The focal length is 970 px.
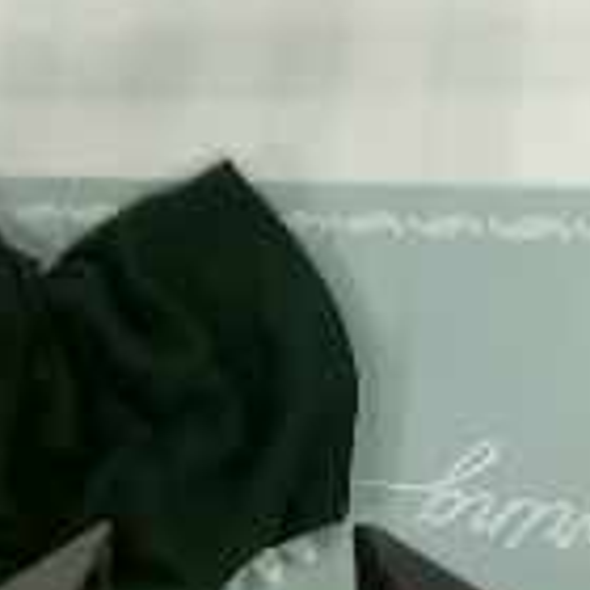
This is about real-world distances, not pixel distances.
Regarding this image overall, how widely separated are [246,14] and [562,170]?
0.570 ft

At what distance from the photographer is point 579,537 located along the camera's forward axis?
1.272 feet

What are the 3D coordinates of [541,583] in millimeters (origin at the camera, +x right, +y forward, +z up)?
(99, 388, -116)

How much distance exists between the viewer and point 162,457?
417mm

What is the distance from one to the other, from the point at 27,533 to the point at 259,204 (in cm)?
18.4

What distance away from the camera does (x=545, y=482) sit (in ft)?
1.29

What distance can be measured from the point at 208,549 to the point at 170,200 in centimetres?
16.7

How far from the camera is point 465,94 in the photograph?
44.6 centimetres

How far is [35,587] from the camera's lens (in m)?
0.15

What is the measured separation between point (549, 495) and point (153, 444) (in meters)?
0.17

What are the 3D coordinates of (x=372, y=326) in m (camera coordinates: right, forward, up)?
(0.034, 0.431, -0.014)

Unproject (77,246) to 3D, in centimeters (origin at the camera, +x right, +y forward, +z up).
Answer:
(-10.7, 47.2, 2.4)

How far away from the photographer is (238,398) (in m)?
0.42

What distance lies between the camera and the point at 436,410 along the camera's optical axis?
414 millimetres

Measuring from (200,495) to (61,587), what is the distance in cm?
26.0

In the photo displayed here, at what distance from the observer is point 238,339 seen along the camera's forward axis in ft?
1.42

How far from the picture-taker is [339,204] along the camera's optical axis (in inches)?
17.69

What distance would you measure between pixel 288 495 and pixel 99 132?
0.21 m
